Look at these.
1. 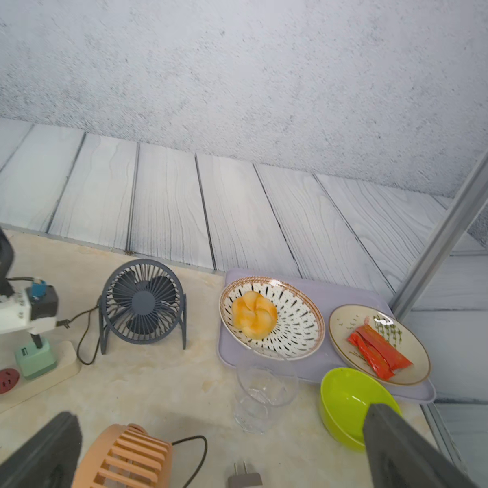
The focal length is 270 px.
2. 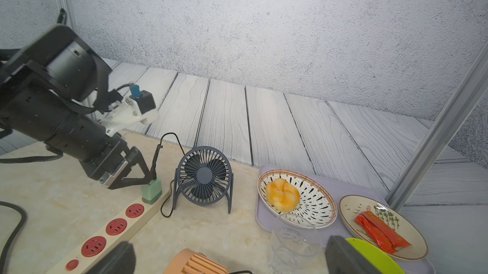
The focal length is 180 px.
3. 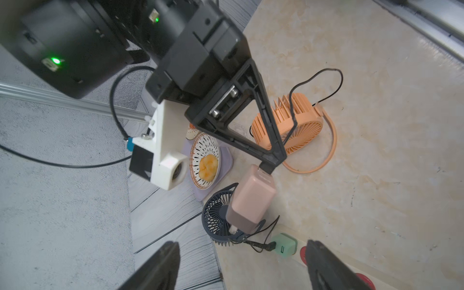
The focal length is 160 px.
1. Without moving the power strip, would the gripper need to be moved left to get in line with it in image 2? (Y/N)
Y
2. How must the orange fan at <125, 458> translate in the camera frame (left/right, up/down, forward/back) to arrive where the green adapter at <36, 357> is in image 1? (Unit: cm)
15.8 to the left, 3.7 up, 12.9 forward
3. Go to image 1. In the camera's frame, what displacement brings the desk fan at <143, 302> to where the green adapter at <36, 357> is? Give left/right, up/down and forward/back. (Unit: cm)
12.7 to the left, 5.9 down, 6.7 back
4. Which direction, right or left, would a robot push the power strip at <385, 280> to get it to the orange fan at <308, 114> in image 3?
left
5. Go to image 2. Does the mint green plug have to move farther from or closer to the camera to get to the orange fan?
closer
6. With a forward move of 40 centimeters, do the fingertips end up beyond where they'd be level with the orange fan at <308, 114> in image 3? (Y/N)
Y
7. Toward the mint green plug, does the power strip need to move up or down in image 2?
up
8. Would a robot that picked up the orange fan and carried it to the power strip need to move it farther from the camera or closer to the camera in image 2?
farther
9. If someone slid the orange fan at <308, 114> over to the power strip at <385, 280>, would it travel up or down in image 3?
down
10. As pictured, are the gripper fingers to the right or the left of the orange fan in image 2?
right
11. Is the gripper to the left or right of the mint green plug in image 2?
right
